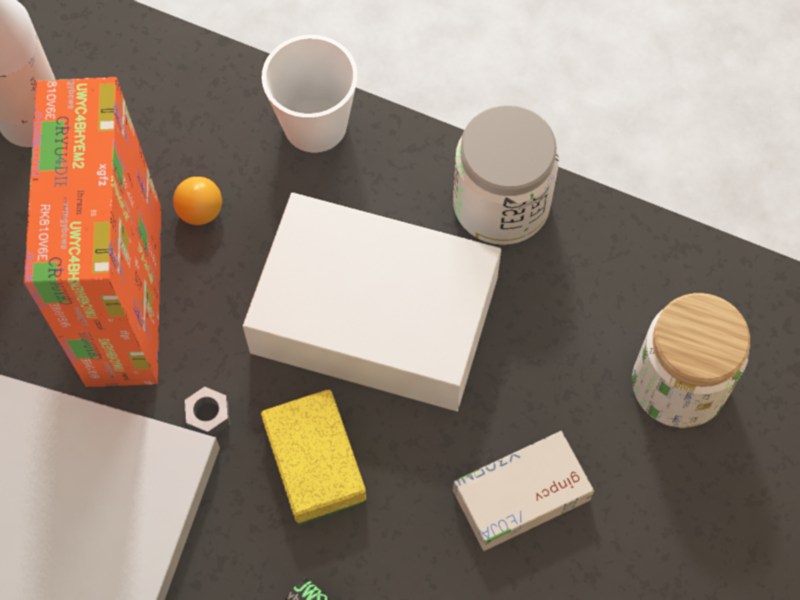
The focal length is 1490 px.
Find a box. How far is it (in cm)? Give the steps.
Location: (372, 301)
Edges: (264, 269), (481, 330)
Apparent span = √((481 − 264)² + (330 − 269)²) = 225 px
True span ≈ 17.6 cm
Distance from the camera = focal length × true span / apparent span = 1490 × 17.6 / 225 = 116.6 cm
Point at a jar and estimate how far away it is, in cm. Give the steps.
Location: (505, 174)
Edges: (496, 243), (513, 105)
Apparent span = √((513 − 496)² + (243 − 105)²) = 139 px
True span ≈ 11.8 cm
Distance from the camera = focal length × true span / apparent span = 1490 × 11.8 / 139 = 126.5 cm
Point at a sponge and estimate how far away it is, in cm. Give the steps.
Location: (314, 457)
Edges: (295, 400), (333, 513)
Apparent span = √((333 − 295)² + (513 − 400)²) = 119 px
True span ≈ 9.1 cm
Distance from the camera = focal length × true span / apparent span = 1490 × 9.1 / 119 = 113.9 cm
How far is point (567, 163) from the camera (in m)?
2.033
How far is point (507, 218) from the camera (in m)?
1.188
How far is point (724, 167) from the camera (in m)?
2.030
